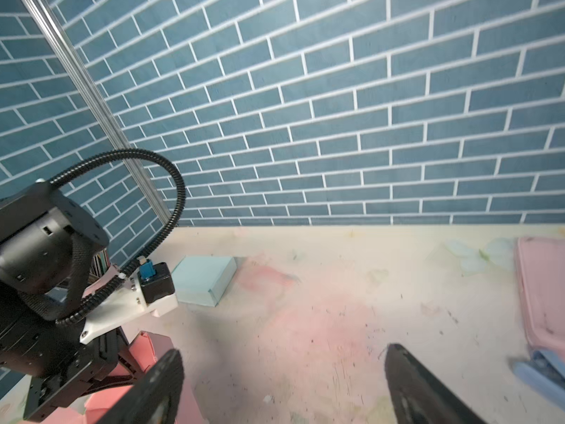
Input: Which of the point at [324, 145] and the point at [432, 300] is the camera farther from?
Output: the point at [324, 145]
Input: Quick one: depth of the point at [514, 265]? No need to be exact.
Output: about 0.42 metres
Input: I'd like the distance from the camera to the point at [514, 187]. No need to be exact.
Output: about 0.48 metres
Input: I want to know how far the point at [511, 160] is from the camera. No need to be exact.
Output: about 0.46 metres
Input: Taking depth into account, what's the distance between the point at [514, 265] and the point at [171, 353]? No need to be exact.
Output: about 0.56 metres
